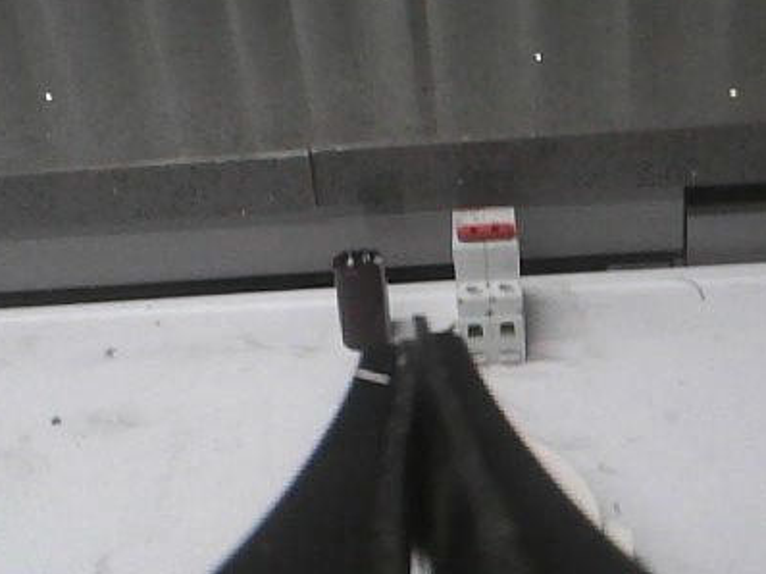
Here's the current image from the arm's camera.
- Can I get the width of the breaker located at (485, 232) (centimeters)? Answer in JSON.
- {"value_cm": 3.4}
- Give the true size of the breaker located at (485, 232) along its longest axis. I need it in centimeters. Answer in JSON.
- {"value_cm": 8.5}
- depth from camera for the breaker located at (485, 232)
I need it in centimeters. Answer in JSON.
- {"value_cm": 51.3}
